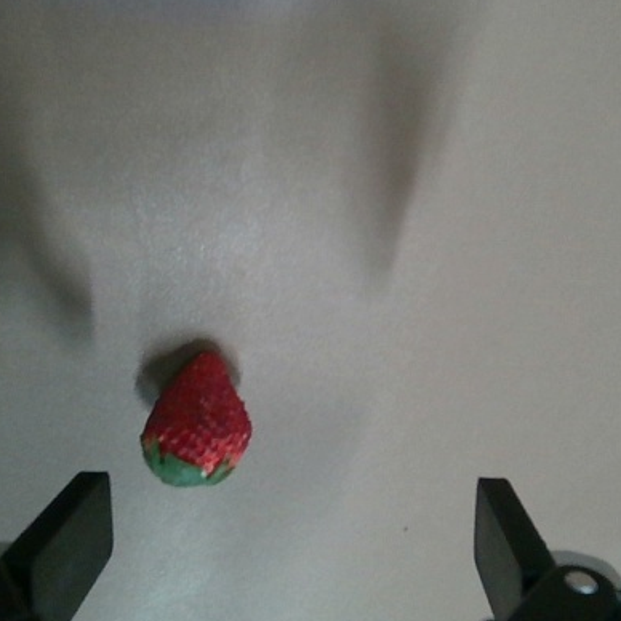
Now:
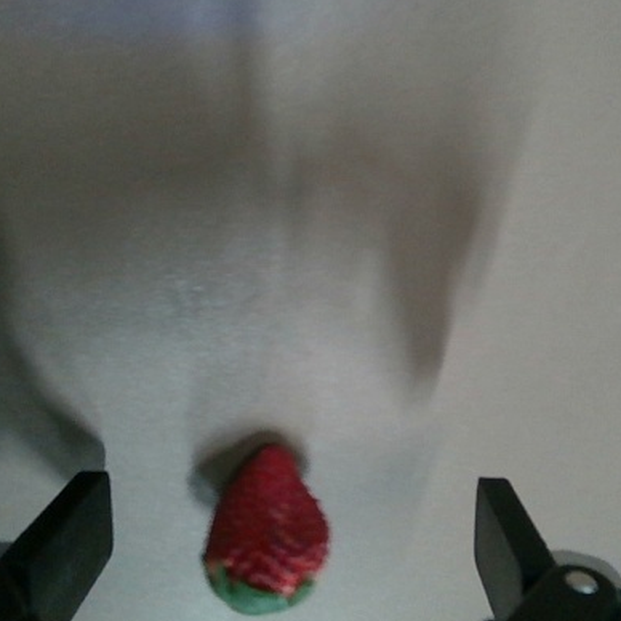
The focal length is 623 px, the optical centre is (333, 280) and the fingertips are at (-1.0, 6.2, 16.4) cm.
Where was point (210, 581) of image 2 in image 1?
[145, 457]
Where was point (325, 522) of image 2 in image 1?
[247, 420]
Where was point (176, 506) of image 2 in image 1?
[126, 400]
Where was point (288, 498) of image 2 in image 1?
[216, 392]
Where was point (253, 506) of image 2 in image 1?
[186, 395]
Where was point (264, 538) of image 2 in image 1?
[193, 420]
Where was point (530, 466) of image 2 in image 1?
[456, 417]
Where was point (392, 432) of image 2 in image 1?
[331, 366]
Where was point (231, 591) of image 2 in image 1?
[162, 462]
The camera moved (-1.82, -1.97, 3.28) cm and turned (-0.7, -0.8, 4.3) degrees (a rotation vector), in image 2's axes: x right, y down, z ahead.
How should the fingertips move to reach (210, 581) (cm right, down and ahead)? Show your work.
Same point in image 1: (145, 457)
Lens distortion: small
Corrected for the turn = (145, 457) rotated by (0.7, 0.8, -4.3) degrees = (168, 461)
Disparity in y = 461 - 581 = -120 px
Pixels from centre = 461 - 280 = 181 px
Depth = (focal length * move down - pixels from centre * move ahead) / disparity = (623 * (-1.97) - 181 * 3.28) / (-120) = (-1227.31 - 593.68) / (-120) = -1820.99 / (-120) = 15.2 cm
Right of the camera = (x - centre x) * depth / focal length = (210 - 333) * 15.2 / 623 = -3.0 cm
Down from the camera = (y - centre y) * depth / focal length = (581 - 280) * 15.2 / 623 = 7.3 cm
Offset = (right, down, depth) - fingertips = (-3.0, 7.3, 15.2) - (-1.0, 6.2, 16.4) = (-2.0, 1.1, -1.2) cm
Is that point where the fingertips would close? maybe
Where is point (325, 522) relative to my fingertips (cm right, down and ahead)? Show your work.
Same point in image 1: (247, 420)
Lens distortion: small
Corrected for the turn = (247, 420) rotated by (0.7, 0.8, -4.3) degrees = (266, 417)
Disparity in y = 417 - 522 = -105 px
Pixels from centre = 417 - 280 = 137 px
Depth = (focal length * move down - pixels from centre * move ahead) / disparity = (623 * (-1.97) - 137 * 3.28) / (-105) = (-1227.31 - 449.36) / (-105) = -1676.67 / (-105) = 16.0 cm
Right of the camera = (x - centre x) * depth / focal length = (325 - 333) * 16.0 / 623 = -0.2 cm
Down from the camera = (y - centre y) * depth / focal length = (522 - 280) * 16.0 / 623 = 6.2 cm
Offset = (right, down, depth) - fingertips = (-0.2, 6.2, 16.0) - (-1.0, 6.2, 16.4) = (0.8, 0.0, -0.4) cm
Is that point where the fingertips would close? yes
